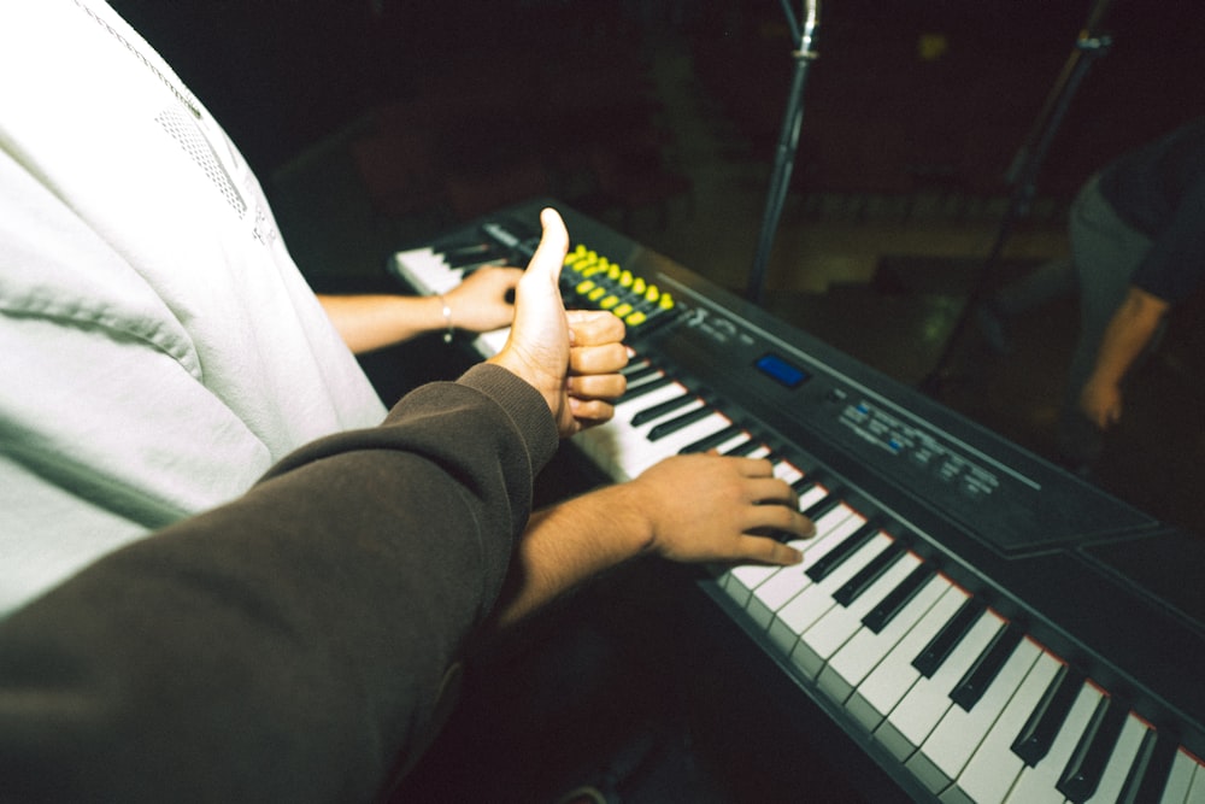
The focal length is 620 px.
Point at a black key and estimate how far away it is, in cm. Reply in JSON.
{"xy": [1047, 716], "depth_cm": 44.5}
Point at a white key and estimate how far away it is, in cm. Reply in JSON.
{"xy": [970, 723], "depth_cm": 44.4}
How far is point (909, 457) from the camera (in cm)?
57.8
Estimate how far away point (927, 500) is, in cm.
54.3
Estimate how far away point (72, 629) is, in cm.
23.6
